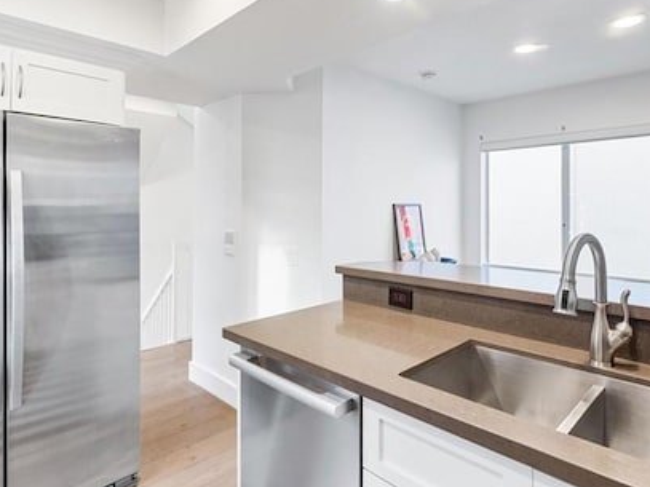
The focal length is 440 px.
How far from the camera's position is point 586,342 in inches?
52.4

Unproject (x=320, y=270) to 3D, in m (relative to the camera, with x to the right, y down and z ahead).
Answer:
(-0.02, 0.18, 3.10)

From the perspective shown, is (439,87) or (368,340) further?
(439,87)

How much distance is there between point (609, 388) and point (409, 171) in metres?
3.05

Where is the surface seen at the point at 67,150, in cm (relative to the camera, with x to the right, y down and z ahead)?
(-111, -41, 195)

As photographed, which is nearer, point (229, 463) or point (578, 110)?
point (229, 463)

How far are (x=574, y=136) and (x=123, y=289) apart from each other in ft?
13.0

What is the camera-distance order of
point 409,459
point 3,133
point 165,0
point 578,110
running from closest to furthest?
point 409,459
point 3,133
point 165,0
point 578,110

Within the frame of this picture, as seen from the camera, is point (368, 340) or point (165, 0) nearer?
point (368, 340)

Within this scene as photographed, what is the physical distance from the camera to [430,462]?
103 cm

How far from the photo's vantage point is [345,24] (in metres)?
1.98

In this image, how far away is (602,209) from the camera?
395cm

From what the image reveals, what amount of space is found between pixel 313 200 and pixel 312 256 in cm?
40

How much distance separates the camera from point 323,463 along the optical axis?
132 centimetres

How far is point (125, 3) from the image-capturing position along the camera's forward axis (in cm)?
230

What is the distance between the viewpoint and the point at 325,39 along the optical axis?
2.15 meters

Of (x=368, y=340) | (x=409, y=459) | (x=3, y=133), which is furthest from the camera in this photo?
(x=3, y=133)

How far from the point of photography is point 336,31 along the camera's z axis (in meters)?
2.05

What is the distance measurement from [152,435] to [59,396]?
3.33ft

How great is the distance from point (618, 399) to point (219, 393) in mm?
2871

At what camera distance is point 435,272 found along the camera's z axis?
194 cm

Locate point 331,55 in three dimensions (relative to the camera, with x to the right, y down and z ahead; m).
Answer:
(0.04, -1.06, 2.38)

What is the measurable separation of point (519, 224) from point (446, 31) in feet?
8.01
